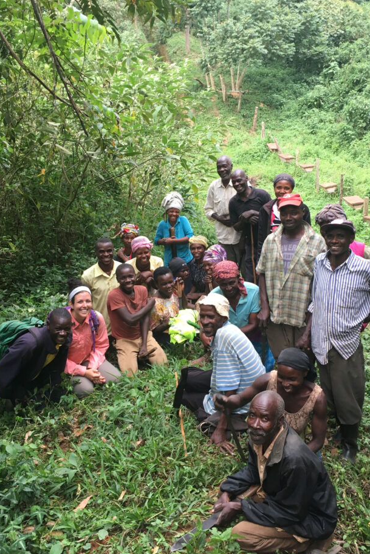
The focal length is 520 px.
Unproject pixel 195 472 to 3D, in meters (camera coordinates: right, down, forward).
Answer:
(0.08, 1.50, 3.93)

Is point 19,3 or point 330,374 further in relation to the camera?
point 19,3

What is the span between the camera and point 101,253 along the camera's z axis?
5.83 m

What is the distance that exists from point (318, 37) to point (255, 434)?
26.2 metres

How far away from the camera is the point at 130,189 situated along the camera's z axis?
8813 millimetres

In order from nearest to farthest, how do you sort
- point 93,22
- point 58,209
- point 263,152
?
point 93,22, point 58,209, point 263,152

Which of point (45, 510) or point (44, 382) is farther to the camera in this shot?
point (44, 382)

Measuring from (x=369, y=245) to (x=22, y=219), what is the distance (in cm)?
672

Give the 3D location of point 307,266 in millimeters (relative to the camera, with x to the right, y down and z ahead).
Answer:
(1048, -94, 4405)

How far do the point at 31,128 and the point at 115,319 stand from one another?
3.09 meters

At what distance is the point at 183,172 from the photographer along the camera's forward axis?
32.8 ft

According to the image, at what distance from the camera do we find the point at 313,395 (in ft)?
11.7

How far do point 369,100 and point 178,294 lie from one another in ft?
56.2

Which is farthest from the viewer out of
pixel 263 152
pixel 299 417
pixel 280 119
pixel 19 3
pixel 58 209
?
pixel 280 119

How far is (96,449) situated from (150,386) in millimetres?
1038

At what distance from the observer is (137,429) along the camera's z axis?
448cm

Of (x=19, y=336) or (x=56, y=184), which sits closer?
(x=19, y=336)

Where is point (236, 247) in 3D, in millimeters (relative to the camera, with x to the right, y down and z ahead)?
(687, -387, 6840)

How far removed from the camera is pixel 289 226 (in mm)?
4411

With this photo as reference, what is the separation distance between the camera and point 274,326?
15.4 ft

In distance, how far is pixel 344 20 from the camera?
1021 inches

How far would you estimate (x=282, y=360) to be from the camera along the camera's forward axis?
346 centimetres

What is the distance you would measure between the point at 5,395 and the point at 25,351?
499 mm
